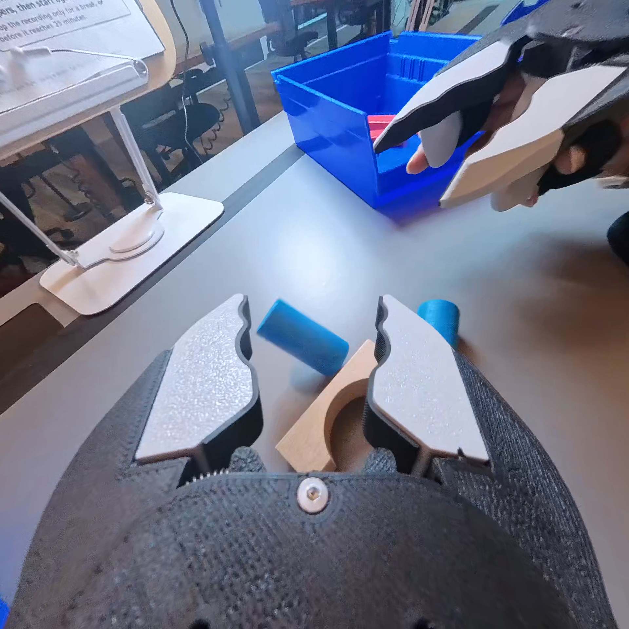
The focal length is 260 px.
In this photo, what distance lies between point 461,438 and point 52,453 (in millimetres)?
288

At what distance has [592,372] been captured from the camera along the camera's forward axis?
0.173 meters

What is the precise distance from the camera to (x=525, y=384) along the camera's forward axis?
0.176 metres

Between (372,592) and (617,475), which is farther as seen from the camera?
(617,475)

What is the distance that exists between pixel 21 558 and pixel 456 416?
0.895 feet

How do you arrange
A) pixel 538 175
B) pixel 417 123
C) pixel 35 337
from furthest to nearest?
pixel 35 337 → pixel 417 123 → pixel 538 175

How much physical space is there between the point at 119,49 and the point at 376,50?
38.3 centimetres

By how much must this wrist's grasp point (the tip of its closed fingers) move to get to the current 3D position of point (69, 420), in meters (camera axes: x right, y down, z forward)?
(-0.204, 0.097, 0.075)

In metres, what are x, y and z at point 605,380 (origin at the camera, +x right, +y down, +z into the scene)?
(0.187, 0.042, 0.169)

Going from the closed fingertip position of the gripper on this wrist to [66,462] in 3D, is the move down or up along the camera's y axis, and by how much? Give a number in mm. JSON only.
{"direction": "down", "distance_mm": 120}

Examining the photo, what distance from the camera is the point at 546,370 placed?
7.03 inches

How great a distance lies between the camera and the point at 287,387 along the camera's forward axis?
20.4cm

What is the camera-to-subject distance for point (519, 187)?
15.8 centimetres

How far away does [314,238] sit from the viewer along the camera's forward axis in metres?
0.309

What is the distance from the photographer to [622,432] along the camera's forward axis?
0.152 meters

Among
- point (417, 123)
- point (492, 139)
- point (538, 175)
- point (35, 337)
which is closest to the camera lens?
point (492, 139)

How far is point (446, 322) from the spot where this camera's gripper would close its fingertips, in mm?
99

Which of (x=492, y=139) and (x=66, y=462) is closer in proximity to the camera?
(x=492, y=139)

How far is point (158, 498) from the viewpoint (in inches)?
2.06

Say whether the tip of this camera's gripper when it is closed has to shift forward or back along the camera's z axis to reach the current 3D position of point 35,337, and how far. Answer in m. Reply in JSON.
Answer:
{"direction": "forward", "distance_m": 0.145}

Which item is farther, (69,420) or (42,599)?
(69,420)

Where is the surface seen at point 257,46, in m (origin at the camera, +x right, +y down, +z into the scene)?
(-0.356, -1.660, 1.632)

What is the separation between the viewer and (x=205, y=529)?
4.5 centimetres

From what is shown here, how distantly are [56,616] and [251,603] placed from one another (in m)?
0.028

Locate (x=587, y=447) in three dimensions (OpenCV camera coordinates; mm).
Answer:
(156, 76, 150)

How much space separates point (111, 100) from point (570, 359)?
45.3 centimetres

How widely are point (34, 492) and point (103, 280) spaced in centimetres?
22.5
